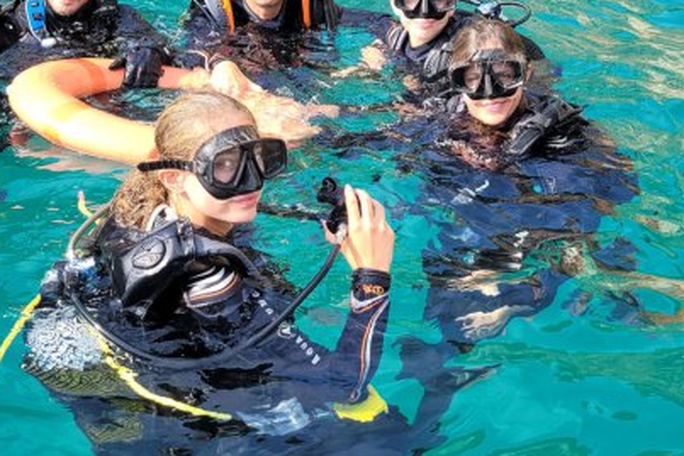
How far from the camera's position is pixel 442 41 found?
19.2ft

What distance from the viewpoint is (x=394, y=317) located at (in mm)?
4081

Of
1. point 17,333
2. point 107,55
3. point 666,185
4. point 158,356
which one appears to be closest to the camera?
point 158,356

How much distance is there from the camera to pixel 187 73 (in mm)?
5700

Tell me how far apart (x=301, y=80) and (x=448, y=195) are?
1774mm

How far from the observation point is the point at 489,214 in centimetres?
454

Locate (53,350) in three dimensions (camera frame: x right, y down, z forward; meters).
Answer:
(-0.91, 0.39, 3.19)

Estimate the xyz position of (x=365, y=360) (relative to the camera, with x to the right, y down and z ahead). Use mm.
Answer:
(69, 388, 3026)

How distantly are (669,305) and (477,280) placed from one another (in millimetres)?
765

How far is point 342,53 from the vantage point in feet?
21.3

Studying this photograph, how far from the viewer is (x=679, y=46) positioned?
6.77 metres

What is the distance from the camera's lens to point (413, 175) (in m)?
4.96

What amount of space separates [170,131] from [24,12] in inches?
126

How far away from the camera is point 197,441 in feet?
10.0

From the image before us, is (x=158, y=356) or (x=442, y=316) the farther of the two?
(x=442, y=316)

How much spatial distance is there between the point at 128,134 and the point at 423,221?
143cm

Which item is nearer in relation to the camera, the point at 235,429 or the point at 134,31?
the point at 235,429

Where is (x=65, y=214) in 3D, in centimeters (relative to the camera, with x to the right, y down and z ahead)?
(-127, -6, 463)

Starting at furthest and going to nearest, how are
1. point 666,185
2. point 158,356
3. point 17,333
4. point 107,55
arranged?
point 107,55 → point 666,185 → point 17,333 → point 158,356

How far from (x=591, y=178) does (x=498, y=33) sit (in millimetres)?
769

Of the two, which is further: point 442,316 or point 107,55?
point 107,55

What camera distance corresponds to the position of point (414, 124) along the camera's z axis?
17.3ft

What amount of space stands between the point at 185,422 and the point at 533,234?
197 centimetres
